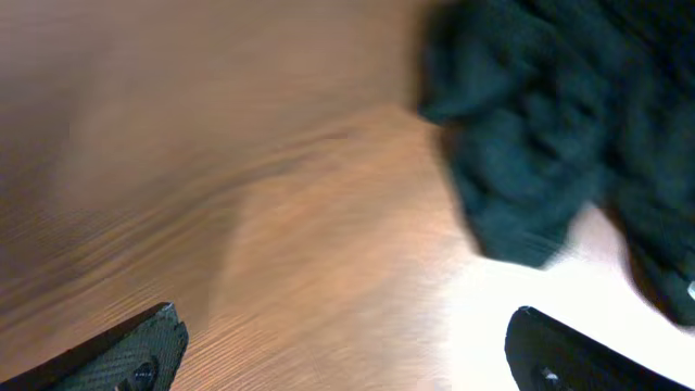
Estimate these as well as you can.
Question: How far must you still advance to be level with the garment near [560, 75]? Tell me briefly.
Answer: About 0.212 meters along the axis.

Question: Check whether the garment near [560, 75] lies right of the TCP.
Answer: Yes.

